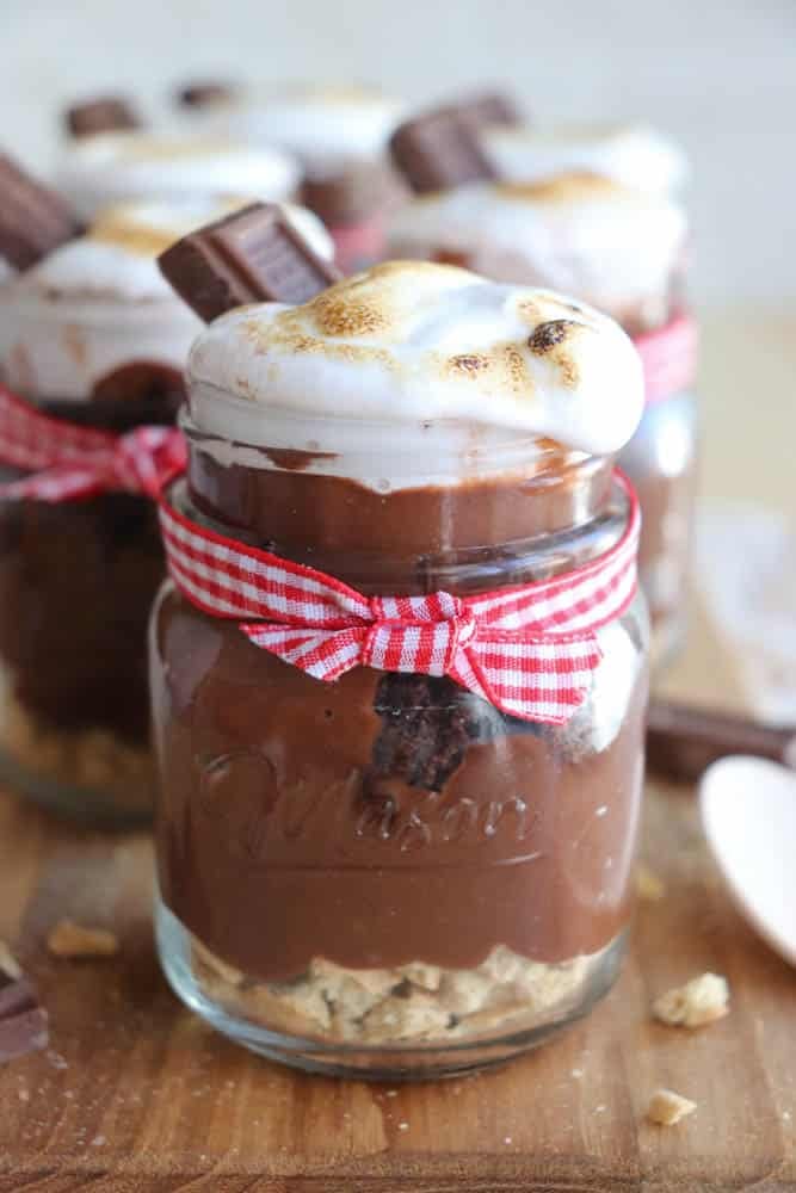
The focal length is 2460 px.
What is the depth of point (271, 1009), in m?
0.345
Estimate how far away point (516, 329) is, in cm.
32.5
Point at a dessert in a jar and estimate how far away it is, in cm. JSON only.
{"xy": [401, 674], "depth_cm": 32.8}
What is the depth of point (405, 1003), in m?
0.340
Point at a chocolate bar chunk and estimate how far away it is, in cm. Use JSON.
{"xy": [246, 263], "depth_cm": 34.5}
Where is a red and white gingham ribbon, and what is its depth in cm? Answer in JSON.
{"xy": [414, 630], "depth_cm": 32.3}
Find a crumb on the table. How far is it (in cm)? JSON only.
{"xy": [693, 1002], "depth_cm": 36.0}
